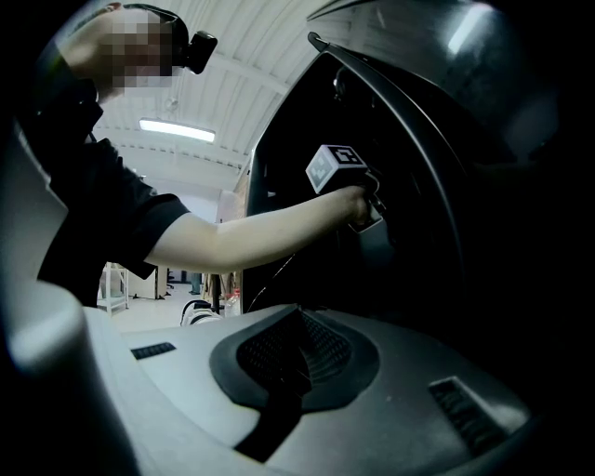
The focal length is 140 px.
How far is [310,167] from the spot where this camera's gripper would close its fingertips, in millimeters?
240

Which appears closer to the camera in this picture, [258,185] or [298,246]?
[298,246]

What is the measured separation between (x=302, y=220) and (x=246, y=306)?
0.709 feet

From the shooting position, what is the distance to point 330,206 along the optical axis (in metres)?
0.21

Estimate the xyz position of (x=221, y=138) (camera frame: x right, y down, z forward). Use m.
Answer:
(-1.307, -1.700, 1.943)

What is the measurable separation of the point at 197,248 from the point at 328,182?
23.3 centimetres

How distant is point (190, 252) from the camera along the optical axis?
181mm

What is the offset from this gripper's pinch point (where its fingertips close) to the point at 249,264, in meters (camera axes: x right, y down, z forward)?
(-0.068, -0.009, 0.103)

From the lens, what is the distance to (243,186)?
7.030 feet

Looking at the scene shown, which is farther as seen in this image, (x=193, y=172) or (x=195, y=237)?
(x=193, y=172)

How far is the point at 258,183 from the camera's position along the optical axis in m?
0.36

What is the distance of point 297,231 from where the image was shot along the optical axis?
0.680 ft

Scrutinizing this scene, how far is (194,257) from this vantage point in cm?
18.4

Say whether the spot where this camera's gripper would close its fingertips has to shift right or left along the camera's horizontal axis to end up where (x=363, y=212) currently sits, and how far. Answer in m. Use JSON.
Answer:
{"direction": "right", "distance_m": 0.123}

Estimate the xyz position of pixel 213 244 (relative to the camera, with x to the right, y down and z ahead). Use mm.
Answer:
(-128, 11, 194)

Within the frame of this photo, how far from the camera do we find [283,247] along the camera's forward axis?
208mm

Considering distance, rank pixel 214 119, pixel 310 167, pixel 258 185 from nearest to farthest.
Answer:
pixel 310 167
pixel 258 185
pixel 214 119

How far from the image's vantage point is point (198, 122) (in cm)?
153.6

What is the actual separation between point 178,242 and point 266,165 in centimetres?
31.5

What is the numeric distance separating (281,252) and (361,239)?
0.971ft

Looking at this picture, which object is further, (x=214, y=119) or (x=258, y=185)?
(x=214, y=119)

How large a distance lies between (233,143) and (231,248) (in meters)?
2.75

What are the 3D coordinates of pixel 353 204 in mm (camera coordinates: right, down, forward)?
(93, -53, 221)

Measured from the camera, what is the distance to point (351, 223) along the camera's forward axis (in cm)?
25.1

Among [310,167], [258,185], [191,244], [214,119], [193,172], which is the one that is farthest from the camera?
[193,172]

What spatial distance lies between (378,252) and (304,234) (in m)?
0.27
